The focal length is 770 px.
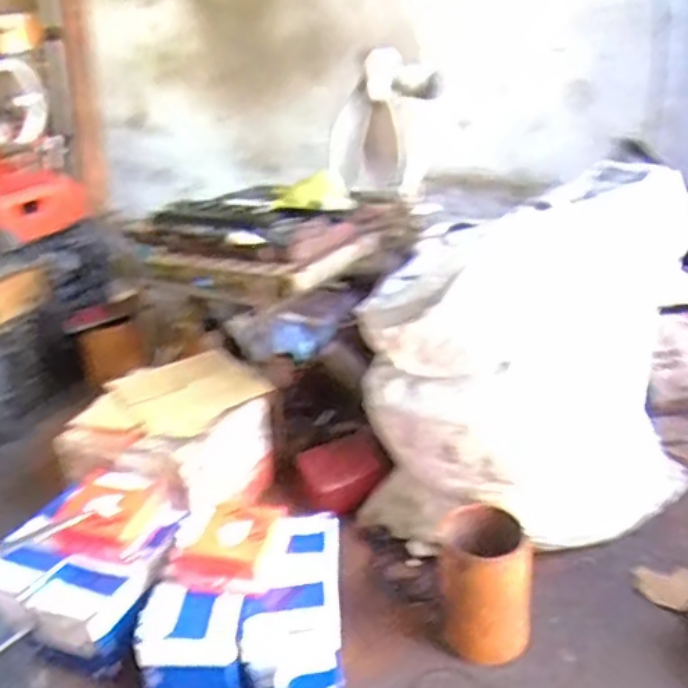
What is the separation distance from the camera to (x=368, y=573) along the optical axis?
3.364 ft

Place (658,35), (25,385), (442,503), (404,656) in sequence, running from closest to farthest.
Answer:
(404,656) → (442,503) → (25,385) → (658,35)

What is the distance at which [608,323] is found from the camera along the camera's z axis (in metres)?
1.179

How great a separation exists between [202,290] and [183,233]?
19.0cm

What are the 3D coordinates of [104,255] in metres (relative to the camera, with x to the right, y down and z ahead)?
(-0.545, -0.201, 1.753)

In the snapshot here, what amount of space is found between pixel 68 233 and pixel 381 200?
0.727 metres

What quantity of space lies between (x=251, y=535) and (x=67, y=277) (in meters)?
0.979

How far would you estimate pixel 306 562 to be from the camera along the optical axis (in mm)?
944

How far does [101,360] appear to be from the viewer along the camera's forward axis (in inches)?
59.86

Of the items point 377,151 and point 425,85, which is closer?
point 425,85

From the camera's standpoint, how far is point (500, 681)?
2.962 ft

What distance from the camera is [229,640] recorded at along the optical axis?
0.849 metres

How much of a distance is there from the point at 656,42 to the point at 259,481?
1.466 metres

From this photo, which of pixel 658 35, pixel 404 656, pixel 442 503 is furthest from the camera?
pixel 658 35

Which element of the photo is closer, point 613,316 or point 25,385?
point 613,316

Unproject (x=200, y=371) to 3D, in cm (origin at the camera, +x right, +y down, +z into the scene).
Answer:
(-23.4, 4.5, 125.5)

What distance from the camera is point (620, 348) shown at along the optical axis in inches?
46.60

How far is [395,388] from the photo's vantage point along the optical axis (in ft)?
3.428

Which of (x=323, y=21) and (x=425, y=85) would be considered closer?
(x=425, y=85)

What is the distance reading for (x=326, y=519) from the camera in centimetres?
100.9

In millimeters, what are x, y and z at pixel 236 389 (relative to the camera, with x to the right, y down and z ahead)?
(-173, 73, 1235)

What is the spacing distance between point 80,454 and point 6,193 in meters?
0.690

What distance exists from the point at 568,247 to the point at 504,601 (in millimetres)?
527
